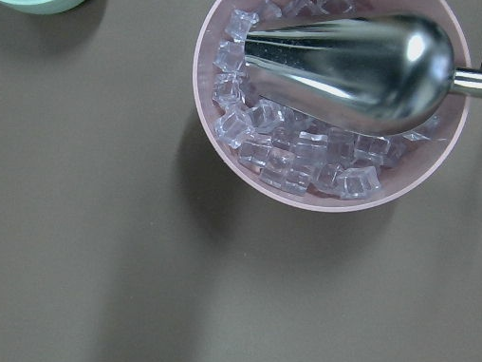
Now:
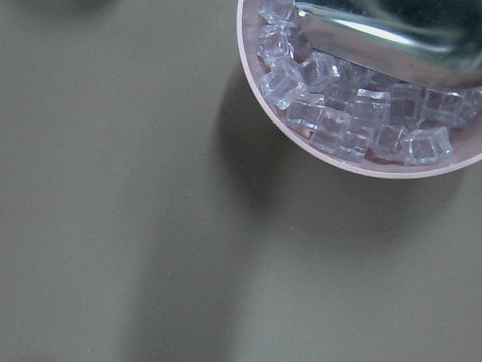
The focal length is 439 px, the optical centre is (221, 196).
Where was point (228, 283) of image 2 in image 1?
[186, 306]
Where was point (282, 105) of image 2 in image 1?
[234, 145]
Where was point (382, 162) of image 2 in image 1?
[322, 196]
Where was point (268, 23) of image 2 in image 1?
[222, 71]
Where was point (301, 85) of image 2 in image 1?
[250, 127]
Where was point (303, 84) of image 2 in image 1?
[252, 127]
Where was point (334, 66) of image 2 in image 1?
[279, 112]
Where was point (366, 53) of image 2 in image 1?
[305, 102]
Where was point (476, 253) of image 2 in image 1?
[407, 276]
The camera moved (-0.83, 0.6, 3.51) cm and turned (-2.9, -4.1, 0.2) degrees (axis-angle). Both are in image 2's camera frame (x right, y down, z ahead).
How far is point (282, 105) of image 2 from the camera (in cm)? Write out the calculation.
Same point in image 1: (234, 145)
Lens distortion: small
Corrected for the turn = (234, 145) rotated by (2.9, 4.1, -0.2) degrees = (266, 122)
Shift in y = 122 − 105 = 17 px
Pixels from centre = 122 − 196 = -74 px
Depth = (focal length × move down − pixels from centre × move ahead) ÷ shift = (439 × 0.6 − (-74) × 3.51) ÷ 17 = (263.4 − (-259.74)) ÷ 17 = 523.14 ÷ 17 = 30.8 cm
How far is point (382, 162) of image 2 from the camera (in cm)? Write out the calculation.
Same point in image 1: (322, 196)
Lens distortion: small
Corrected for the turn = (322, 196) rotated by (2.9, 4.1, -0.2) degrees = (356, 173)
Shift in x = 356 − 382 = -26 px
Pixels from centre = 356 − 221 = 135 px
Depth = (focal length × move right − pixels from centre × move ahead) ÷ shift = (439 × (-0.83) − 135 × 3.51) ÷ (-26) = (-364.37 − 473.85) ÷ (-26) = -838.22 ÷ (-26) = 32.2 cm
